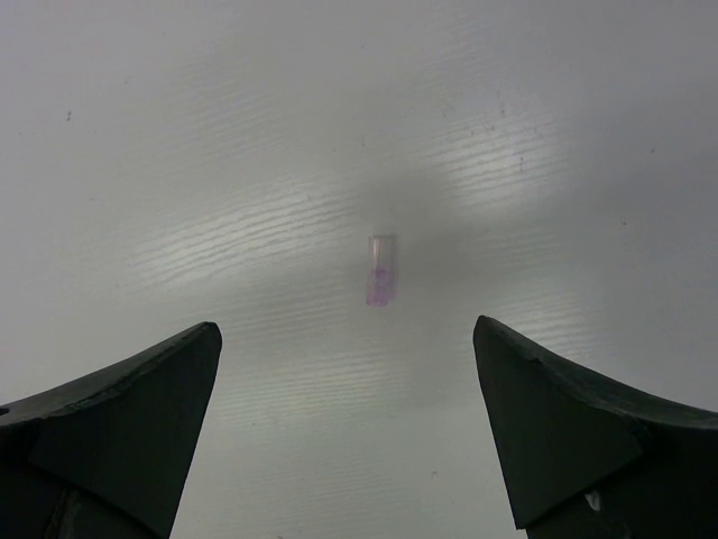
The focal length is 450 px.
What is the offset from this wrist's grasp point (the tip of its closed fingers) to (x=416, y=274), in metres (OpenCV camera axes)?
(0.036, -0.018, 0.100)

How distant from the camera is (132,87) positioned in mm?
254

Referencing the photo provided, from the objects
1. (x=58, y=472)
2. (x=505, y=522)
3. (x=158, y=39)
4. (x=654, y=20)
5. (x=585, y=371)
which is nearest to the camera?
(x=58, y=472)

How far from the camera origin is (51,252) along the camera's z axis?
0.28 m

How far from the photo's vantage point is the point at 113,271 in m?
0.28

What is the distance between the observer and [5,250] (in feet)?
0.93

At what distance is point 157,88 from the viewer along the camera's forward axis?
252 mm

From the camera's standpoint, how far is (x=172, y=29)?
0.24m

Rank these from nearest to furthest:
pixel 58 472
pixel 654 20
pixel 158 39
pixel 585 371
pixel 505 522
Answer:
pixel 58 472
pixel 585 371
pixel 654 20
pixel 158 39
pixel 505 522

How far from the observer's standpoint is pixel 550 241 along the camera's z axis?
23.6 cm

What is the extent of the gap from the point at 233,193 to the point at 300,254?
0.170 ft

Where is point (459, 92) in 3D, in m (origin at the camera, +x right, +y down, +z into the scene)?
(0.051, -0.094, 0.230)

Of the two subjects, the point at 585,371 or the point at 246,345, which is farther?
the point at 246,345

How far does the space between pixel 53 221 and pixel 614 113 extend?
329 millimetres

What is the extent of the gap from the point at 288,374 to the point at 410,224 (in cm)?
11.6

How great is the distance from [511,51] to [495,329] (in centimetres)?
16.3

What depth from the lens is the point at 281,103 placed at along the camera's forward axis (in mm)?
244

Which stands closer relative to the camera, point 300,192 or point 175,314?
point 300,192

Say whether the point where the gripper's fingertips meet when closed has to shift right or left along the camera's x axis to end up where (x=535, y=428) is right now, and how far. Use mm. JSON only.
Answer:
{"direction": "right", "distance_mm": 44}

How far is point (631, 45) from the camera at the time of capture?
0.707 ft

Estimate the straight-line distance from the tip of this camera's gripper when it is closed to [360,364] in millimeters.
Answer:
119

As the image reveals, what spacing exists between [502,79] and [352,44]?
8.0 cm

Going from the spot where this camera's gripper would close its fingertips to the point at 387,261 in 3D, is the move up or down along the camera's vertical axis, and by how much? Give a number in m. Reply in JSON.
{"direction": "up", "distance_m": 0.026}

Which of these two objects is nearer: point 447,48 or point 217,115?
point 447,48

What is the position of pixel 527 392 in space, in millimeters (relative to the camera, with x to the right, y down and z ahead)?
(39, 28, 103)

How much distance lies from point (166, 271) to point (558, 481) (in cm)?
24.5

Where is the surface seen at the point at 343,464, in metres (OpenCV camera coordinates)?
(-0.011, 0.120, 0.276)
